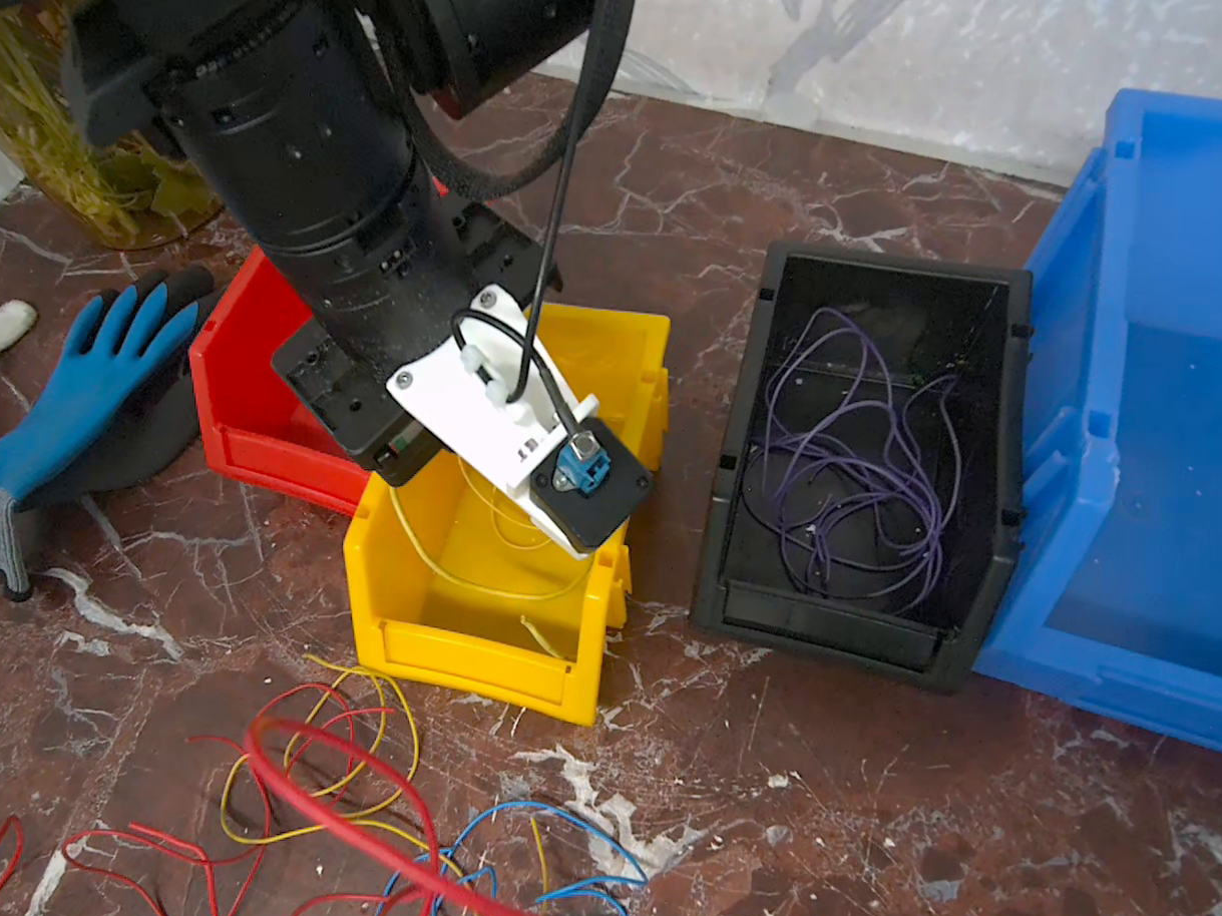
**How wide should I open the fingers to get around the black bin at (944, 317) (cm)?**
Roughly 12.1 centimetres

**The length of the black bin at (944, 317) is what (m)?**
Roughly 0.181 metres

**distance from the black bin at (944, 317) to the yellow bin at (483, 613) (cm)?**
Roughly 27.5 centimetres

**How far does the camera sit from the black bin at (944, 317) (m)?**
Roughly 0.337 metres

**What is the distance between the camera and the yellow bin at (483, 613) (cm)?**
Roughly 36.5 centimetres

